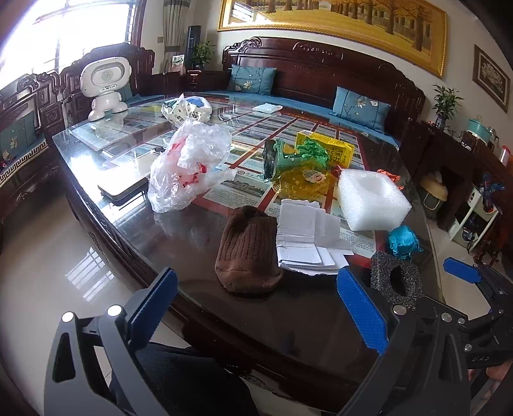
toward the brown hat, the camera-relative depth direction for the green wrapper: closer
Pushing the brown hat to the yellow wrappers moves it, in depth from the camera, farther
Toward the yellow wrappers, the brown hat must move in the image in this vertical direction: up.
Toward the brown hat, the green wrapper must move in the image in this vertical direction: down.
